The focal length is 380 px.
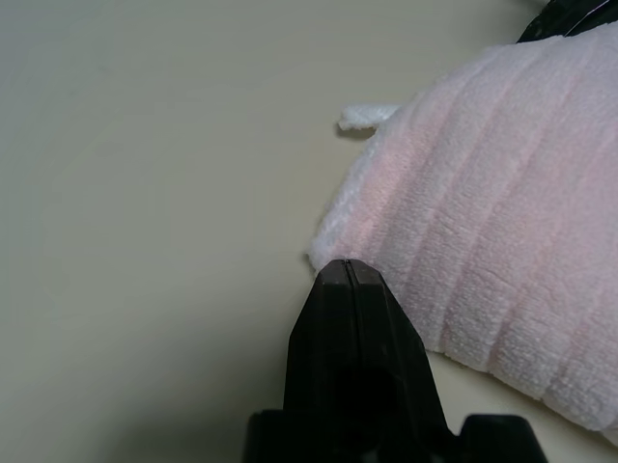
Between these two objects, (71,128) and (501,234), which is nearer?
(501,234)

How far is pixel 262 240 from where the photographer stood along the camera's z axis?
0.147 metres

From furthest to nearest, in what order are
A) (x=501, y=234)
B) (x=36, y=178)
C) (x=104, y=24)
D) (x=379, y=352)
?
(x=104, y=24)
(x=36, y=178)
(x=501, y=234)
(x=379, y=352)

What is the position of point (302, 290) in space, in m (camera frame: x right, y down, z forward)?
(-0.002, 0.019, 0.135)

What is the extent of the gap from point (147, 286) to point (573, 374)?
0.137 m

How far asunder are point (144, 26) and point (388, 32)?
0.157m

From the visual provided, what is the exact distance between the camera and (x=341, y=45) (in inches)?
8.57

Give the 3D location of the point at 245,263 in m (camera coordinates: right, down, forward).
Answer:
(-0.023, 0.010, 0.142)

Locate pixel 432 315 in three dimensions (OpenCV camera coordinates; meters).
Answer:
(0.039, 0.025, 0.120)

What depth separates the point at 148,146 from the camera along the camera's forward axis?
0.595 feet

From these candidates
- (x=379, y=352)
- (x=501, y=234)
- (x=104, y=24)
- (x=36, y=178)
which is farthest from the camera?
(x=104, y=24)

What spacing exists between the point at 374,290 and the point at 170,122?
0.146 meters

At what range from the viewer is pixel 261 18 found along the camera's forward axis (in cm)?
24.0

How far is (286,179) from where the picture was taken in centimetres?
16.3

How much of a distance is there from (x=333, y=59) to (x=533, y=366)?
17.7 cm

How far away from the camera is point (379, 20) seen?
9.06 inches

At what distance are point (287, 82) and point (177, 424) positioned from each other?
166mm

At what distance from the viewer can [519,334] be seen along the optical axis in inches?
4.23

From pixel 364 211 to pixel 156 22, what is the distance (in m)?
0.215

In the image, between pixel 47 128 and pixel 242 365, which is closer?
pixel 242 365

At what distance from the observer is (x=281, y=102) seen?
0.630 ft

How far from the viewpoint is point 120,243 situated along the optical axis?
151mm

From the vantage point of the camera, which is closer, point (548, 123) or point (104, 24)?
point (548, 123)
